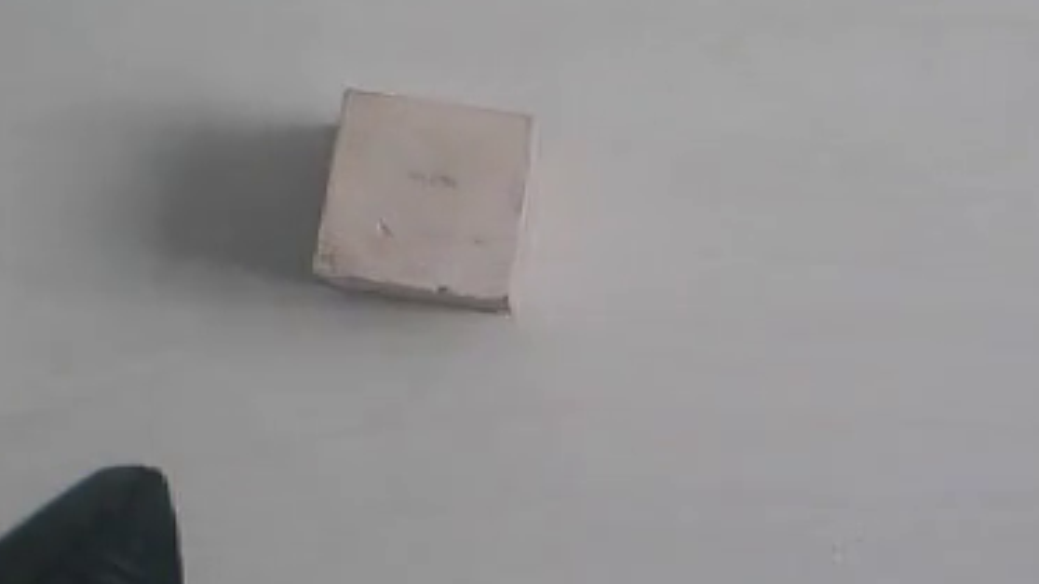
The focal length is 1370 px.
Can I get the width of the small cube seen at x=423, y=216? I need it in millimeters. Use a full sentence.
Width-wise, the small cube seen at x=423, y=216 comes in at 40 millimeters.
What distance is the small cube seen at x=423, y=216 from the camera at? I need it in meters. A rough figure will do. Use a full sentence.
Along the camera's viewing axis, the small cube seen at x=423, y=216 is 0.28 meters out.
